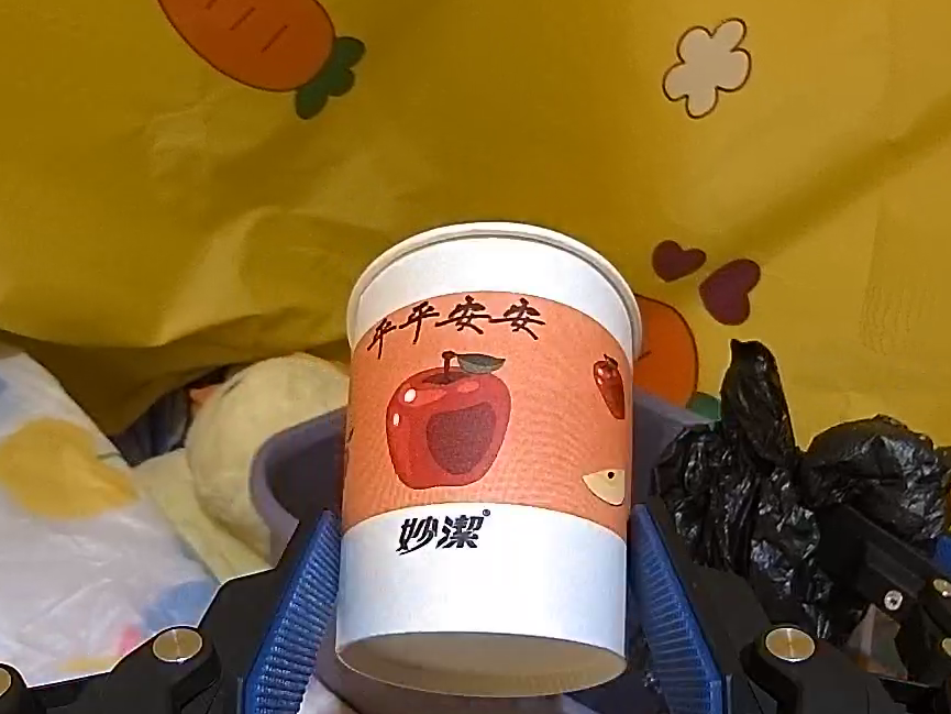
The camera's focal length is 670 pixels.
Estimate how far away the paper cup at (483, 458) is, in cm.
11.8
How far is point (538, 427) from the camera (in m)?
0.11
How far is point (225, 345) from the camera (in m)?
0.48
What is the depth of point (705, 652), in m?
0.07
